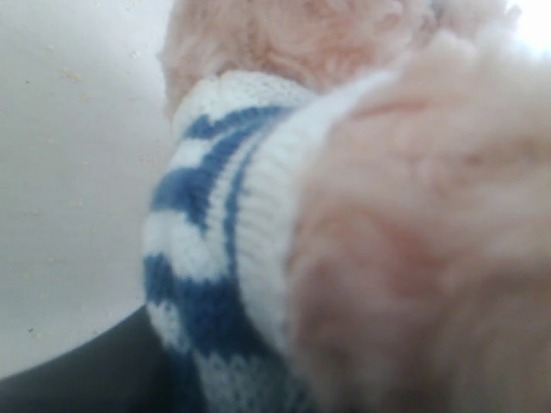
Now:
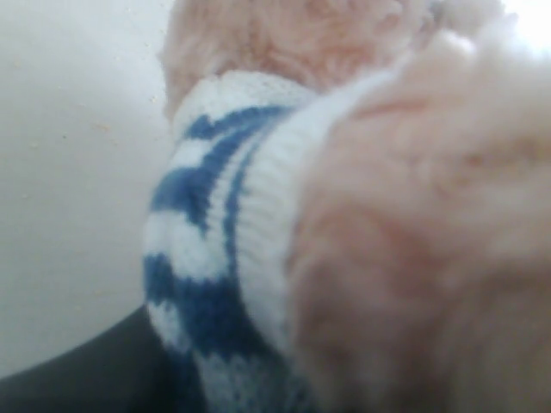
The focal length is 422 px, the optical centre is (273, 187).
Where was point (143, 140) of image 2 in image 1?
[119, 99]
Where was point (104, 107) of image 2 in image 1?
[78, 55]
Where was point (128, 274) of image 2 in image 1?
[87, 243]
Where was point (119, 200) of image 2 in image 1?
[84, 160]
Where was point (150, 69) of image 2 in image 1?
[134, 22]
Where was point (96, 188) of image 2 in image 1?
[60, 144]
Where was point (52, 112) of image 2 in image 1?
[15, 52]
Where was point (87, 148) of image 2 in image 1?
[53, 98]
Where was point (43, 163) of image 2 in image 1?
out of view
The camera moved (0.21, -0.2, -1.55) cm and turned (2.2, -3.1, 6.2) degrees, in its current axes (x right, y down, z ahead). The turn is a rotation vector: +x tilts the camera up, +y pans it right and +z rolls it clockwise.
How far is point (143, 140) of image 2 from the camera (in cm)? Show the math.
Same point in image 1: (119, 99)
Lens distortion: small
Corrected for the turn = (119, 99) rotated by (-2.2, 3.1, -6.2) degrees = (138, 133)
Disparity in y = 133 - 140 = -7 px, too small to triangulate
Depth ≈ 23.1 cm
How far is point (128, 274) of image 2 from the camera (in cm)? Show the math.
Same point in image 1: (87, 243)
Lens distortion: small
Corrected for the turn = (87, 243) rotated by (-2.2, 3.1, -6.2) degrees = (120, 276)
Disparity in x = 120 - 128 = -8 px, too small to triangulate
Depth ≈ 20.0 cm
